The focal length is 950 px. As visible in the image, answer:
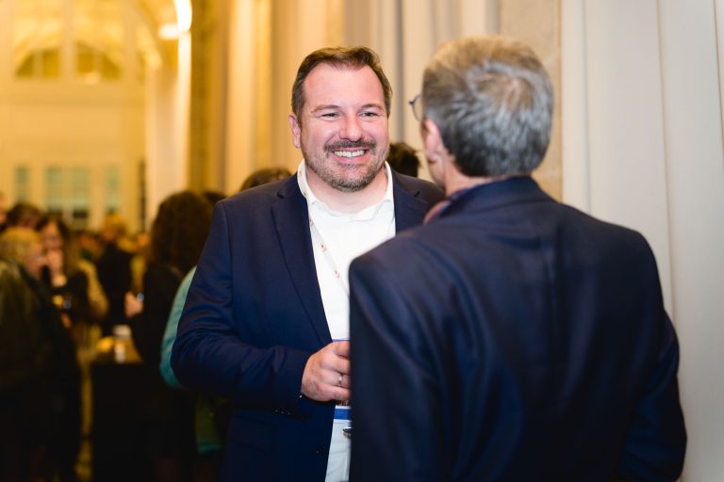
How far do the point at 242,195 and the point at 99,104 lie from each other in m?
15.7

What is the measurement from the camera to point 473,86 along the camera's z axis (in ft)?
4.74

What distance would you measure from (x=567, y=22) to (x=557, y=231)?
50.9 inches

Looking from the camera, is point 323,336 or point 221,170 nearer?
point 323,336

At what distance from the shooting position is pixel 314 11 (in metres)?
5.87

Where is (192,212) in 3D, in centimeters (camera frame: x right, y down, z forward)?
(-75, -13, 422)

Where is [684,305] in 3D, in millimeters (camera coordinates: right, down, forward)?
(726, 145, 2133)

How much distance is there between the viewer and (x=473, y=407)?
145 cm

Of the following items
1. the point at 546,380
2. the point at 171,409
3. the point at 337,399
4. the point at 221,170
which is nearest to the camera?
the point at 546,380

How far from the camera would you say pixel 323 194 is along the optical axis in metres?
2.28

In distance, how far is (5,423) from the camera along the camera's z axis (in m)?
4.58

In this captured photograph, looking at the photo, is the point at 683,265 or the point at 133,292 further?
the point at 133,292

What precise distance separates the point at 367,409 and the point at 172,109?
13.7 meters

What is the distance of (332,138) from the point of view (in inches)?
87.4

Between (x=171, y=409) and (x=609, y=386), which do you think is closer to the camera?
(x=609, y=386)

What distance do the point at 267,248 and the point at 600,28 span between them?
1084mm

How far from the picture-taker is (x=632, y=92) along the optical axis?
2471 mm

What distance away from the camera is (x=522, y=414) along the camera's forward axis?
1446 mm

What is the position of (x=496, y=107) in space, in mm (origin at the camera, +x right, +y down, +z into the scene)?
(204, -203, 1443)

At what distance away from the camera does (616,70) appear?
251 centimetres

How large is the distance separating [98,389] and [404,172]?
10.6 feet

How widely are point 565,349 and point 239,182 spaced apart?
7549 millimetres

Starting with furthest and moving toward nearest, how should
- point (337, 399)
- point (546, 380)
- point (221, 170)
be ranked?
1. point (221, 170)
2. point (337, 399)
3. point (546, 380)
